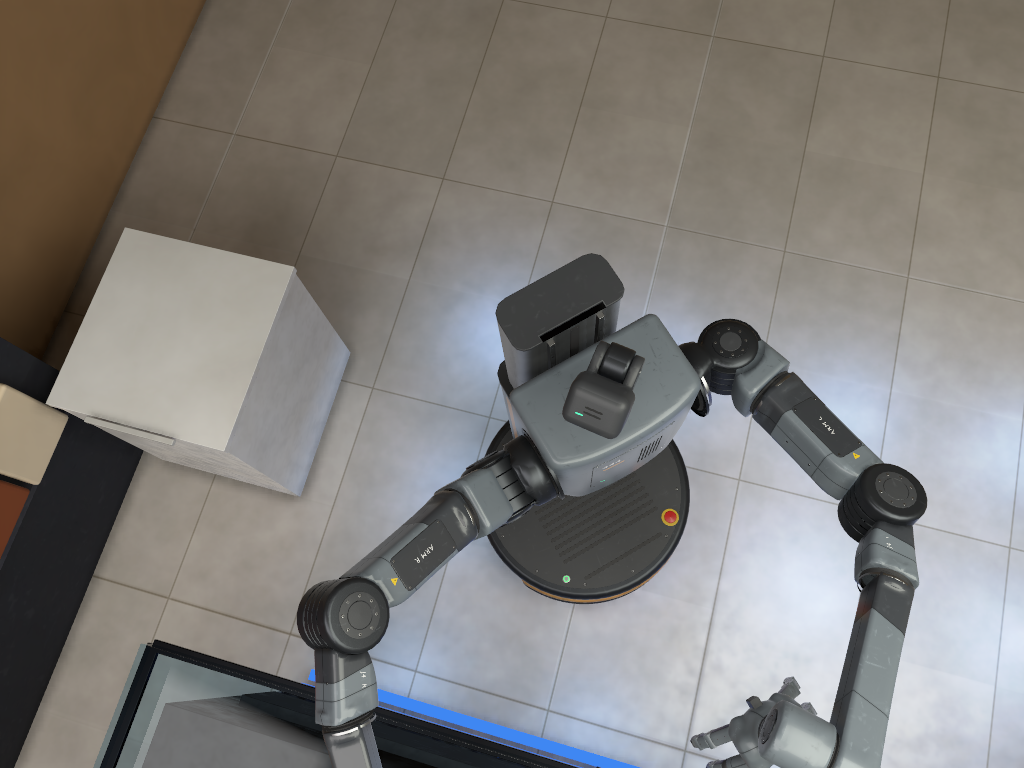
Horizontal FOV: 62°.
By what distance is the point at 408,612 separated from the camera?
8.446 feet

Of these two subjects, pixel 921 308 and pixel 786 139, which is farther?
pixel 786 139

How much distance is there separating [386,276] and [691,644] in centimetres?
153.3

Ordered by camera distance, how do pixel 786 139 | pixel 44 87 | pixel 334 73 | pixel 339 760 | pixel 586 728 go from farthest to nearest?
pixel 334 73, pixel 786 139, pixel 44 87, pixel 586 728, pixel 339 760

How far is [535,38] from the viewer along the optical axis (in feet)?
10.459

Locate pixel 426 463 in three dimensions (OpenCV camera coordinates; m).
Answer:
(-0.270, 0.251, 2.713)

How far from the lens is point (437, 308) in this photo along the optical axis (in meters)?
2.875

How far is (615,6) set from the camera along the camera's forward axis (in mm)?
3211

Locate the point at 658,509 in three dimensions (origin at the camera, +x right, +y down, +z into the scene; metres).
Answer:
(0.404, 0.346, 2.366)

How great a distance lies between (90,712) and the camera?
253.9 cm

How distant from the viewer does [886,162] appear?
2.945m

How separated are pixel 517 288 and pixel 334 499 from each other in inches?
35.94

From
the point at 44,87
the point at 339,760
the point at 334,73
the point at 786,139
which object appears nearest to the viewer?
the point at 339,760

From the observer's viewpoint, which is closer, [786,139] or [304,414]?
[304,414]

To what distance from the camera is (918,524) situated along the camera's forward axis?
8.420 ft

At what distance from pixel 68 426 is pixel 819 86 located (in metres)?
2.689

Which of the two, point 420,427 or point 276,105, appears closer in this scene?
point 420,427

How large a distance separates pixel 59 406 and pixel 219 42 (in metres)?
1.758

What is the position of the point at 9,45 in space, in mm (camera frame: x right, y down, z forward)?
(-1438, -969, 2455)

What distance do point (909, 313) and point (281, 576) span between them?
7.078ft

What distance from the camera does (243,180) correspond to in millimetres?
3073

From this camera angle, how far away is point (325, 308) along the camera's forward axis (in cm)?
289.9

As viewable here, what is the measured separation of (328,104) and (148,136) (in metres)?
0.673
